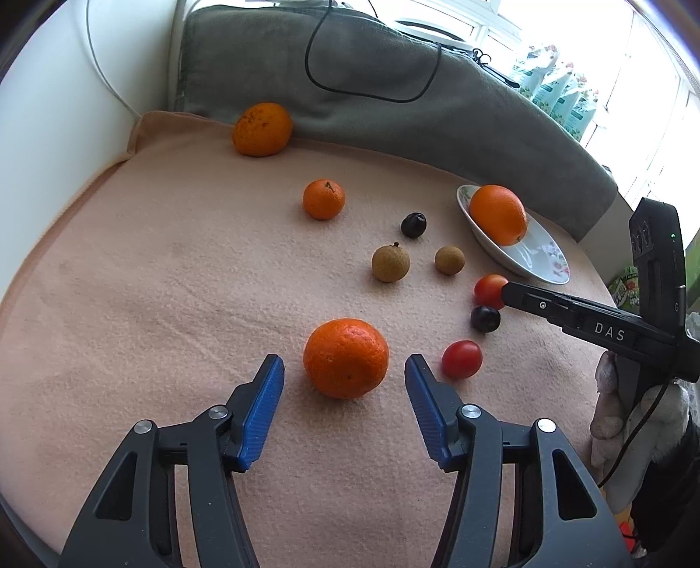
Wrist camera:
<question>In pixel coordinates with the origin at the top-left and y increasing downward, which has the smaller y value: the smaller tangerine at pixel (x=324, y=198) or the small cherry tomato at pixel (x=463, y=358)? Answer in JSON.</question>
<answer>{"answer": "the smaller tangerine"}</answer>
<question>Seen from the reverse side of a transparent slide of this photo, which side of the small cherry tomato at pixel (x=463, y=358) is the smaller tangerine at pixel (x=324, y=198) on: left or right? Answer in JSON.</question>
<answer>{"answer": "right"}</answer>
<question>False or true: from the camera, it is false that the smaller tangerine at pixel (x=324, y=198) is right of the small cherry tomato at pixel (x=463, y=358)? Answer in JSON.</question>
<answer>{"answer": "true"}</answer>
